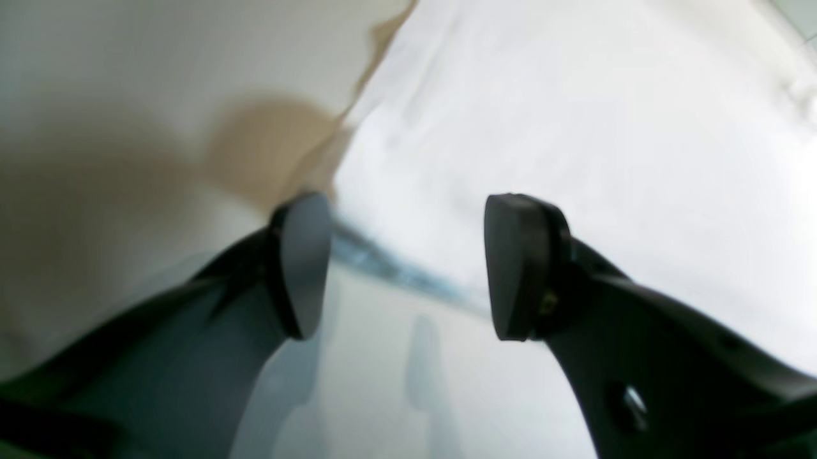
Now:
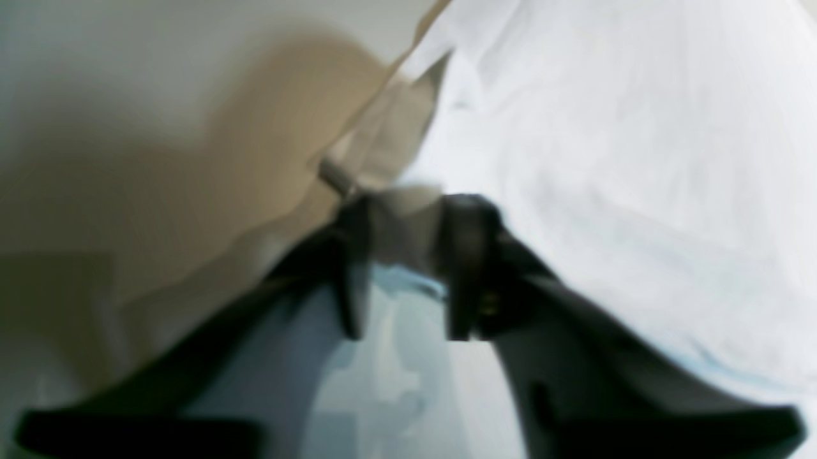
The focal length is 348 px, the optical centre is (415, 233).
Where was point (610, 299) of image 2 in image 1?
hidden
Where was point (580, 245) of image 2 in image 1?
hidden
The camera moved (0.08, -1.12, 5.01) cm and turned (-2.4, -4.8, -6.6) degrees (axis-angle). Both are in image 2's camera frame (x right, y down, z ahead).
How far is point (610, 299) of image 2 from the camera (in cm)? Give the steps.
Match in image 1: hidden, so can't triangulate
Depth ≈ 16.5 cm
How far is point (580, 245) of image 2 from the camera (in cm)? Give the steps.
Match in image 1: hidden, so can't triangulate
Depth ≈ 16.6 cm
